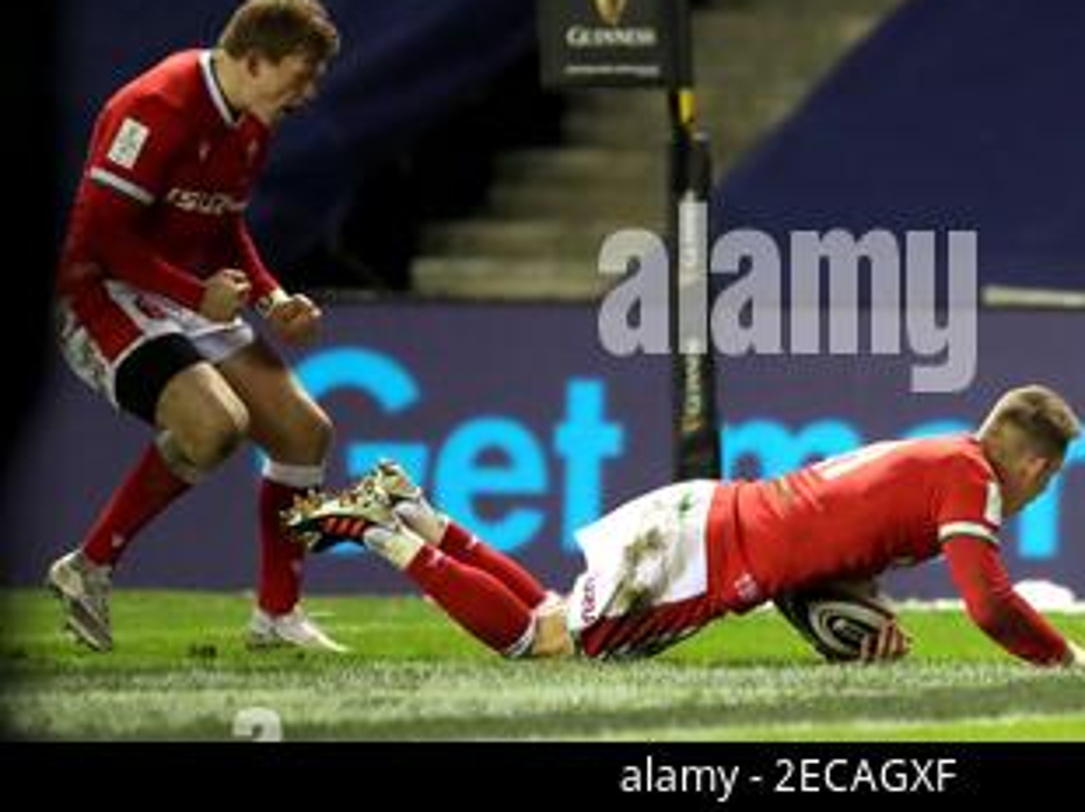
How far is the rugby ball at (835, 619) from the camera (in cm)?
1912.5
